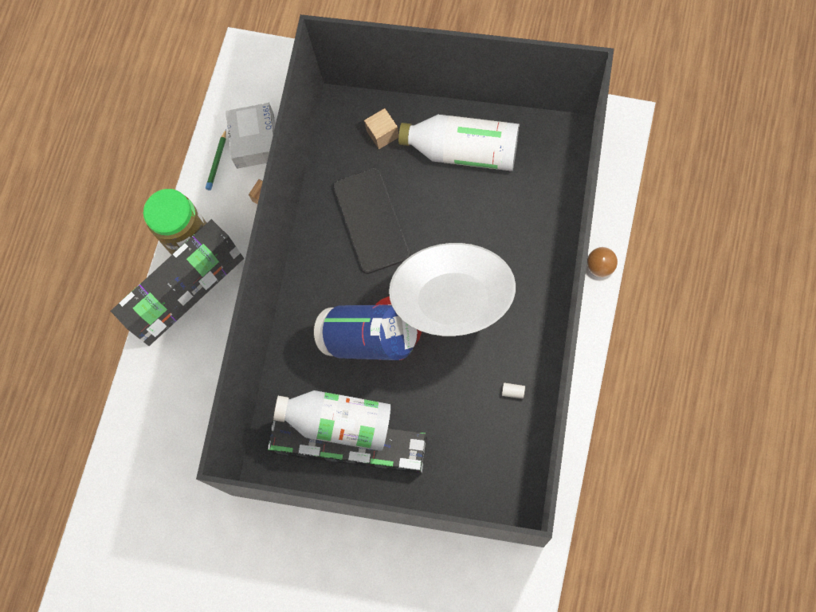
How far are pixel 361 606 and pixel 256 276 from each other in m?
0.426

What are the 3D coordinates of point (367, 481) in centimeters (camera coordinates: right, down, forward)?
(-5.1, 22.3, 129.5)

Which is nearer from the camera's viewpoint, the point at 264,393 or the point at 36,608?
the point at 264,393

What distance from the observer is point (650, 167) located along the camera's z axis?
2068 mm

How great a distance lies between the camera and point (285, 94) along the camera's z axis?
4.183 feet

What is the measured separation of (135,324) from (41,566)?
861 millimetres

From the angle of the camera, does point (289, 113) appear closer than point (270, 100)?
Yes

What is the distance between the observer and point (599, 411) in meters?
1.933

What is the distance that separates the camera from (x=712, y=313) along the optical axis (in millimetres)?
1971

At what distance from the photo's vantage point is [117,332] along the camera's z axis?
2.051 m

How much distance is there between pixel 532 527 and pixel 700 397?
78.0cm

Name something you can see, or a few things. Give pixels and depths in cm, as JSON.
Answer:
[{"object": "pencil", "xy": [216, 162], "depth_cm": 143.4}, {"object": "box", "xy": [178, 283], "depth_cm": 130.2}]

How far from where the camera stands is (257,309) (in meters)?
1.280

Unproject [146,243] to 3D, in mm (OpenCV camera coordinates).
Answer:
(-541, -129, 2103)

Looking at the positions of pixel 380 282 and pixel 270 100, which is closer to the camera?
pixel 380 282

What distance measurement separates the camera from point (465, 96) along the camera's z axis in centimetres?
143.0

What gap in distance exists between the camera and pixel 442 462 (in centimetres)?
129.5

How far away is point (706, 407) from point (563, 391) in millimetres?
843
